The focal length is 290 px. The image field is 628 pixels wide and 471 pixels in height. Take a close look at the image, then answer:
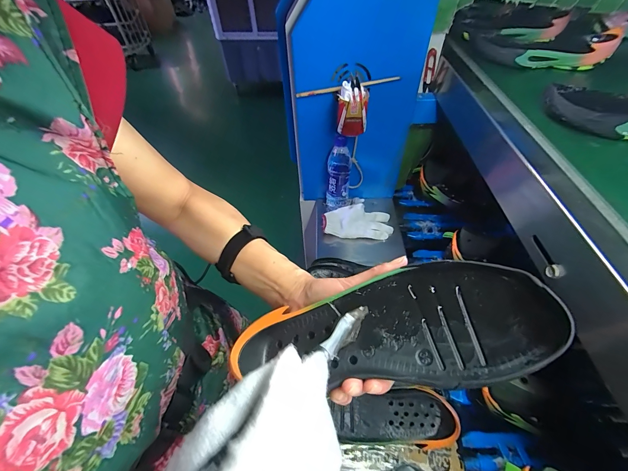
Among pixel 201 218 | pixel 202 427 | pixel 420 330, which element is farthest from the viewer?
pixel 201 218

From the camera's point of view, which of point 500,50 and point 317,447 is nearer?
point 317,447

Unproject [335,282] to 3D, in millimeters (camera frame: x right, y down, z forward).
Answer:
(22, 47, 290)

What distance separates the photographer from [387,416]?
492 mm

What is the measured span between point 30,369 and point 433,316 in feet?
0.859

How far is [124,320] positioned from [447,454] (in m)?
0.546

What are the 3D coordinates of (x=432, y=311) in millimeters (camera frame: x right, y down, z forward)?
(100, 65, 246)

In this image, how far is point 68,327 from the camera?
0.157 meters

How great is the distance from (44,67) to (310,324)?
0.261m

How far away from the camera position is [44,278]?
15.2 centimetres

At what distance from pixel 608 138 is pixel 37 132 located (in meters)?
0.634

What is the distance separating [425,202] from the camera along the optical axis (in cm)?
92.1

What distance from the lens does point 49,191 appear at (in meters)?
0.167

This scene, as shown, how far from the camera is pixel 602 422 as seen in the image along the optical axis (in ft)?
1.787

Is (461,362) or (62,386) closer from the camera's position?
(62,386)

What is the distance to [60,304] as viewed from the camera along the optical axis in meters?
0.155

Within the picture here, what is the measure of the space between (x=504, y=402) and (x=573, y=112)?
47.4 centimetres

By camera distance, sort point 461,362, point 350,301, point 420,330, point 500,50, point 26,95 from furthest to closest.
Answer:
point 500,50, point 350,301, point 420,330, point 461,362, point 26,95

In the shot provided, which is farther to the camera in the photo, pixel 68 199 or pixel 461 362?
pixel 461 362

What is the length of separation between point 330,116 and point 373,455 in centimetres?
68.7

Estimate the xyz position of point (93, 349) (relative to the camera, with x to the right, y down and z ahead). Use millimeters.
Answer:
(-131, 68, 172)

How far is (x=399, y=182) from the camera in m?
0.913

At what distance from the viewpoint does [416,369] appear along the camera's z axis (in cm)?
23.1
